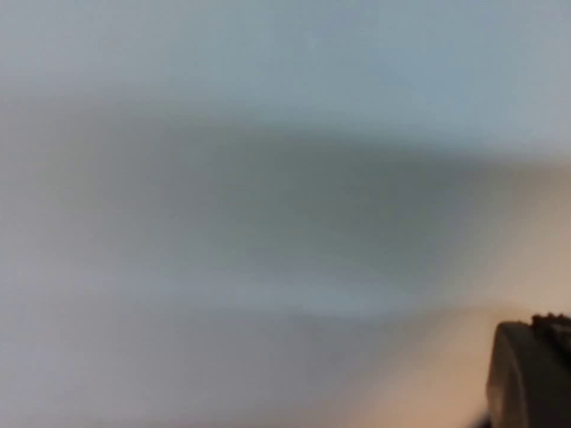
Input: How far does the spot at column 309, row 72 sit from the spot at column 325, row 75 in cm?
Output: around 0.4 centimetres
Input: The spot at column 526, row 369 or the spot at column 325, row 75, which one's closer?
Output: the spot at column 526, row 369
Input: Could you check which is nearer to the camera, the spot at column 328, row 294 or the spot at column 403, row 61?
Output: the spot at column 403, row 61
